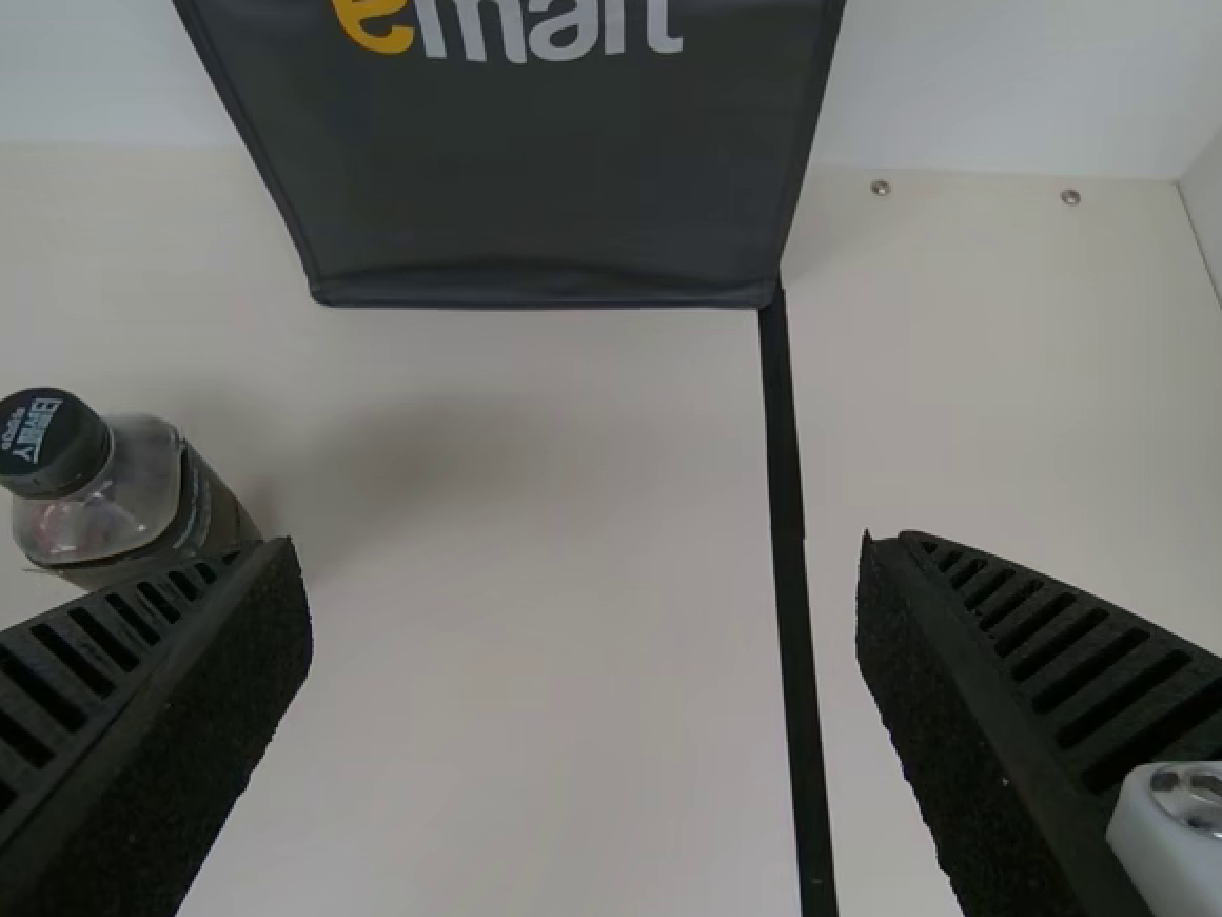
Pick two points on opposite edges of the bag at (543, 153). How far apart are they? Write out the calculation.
Actual size ≈ 29.0 cm
Edge pixels: (251, 153), (807, 153)
Apparent size = 807 - 251 = 556 px
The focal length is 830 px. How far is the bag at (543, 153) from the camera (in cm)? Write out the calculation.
Depth = focal length · actual size / apparent size = 830 · 29.0 / 556 = 43.3 cm
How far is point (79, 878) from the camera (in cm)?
6.6
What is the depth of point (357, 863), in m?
0.39
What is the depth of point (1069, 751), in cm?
7.4
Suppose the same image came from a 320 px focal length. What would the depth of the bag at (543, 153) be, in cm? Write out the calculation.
Depth = focal length · actual size / apparent size = 320 · 29.0 / 556 = 16.7 cm
